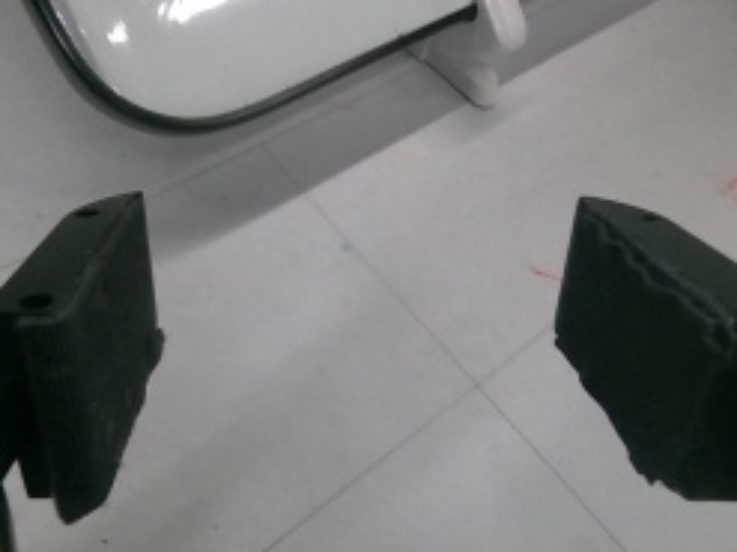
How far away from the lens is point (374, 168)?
194 millimetres

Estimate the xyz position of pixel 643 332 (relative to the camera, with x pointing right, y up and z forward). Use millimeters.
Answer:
(37, -8, 90)

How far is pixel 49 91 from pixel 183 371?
10.1 centimetres

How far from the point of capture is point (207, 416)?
144 millimetres

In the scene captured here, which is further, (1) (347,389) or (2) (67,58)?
(1) (347,389)

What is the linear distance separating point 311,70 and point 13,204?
0.086 m

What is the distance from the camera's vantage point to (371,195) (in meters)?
0.188

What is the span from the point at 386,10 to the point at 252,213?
65 millimetres

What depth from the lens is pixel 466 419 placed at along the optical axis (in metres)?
0.156

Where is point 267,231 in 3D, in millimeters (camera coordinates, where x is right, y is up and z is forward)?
(-28, 12, 175)

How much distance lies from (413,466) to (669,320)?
0.078m

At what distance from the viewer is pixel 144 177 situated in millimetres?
177

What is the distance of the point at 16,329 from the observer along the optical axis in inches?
2.85

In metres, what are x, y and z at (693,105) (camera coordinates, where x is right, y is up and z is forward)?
(0.112, 0.059, 0.235)

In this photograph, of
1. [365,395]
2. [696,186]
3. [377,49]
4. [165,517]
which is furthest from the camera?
[696,186]

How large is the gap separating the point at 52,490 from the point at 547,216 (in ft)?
0.510

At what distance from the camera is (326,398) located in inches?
5.99

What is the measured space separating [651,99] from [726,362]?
0.590 ft

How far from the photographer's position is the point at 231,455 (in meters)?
0.140

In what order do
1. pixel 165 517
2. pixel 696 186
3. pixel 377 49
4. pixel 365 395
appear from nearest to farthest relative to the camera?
1. pixel 165 517
2. pixel 365 395
3. pixel 377 49
4. pixel 696 186

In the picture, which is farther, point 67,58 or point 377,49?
point 377,49

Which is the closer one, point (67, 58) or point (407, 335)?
point (67, 58)

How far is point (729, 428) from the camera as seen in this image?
8.1 cm
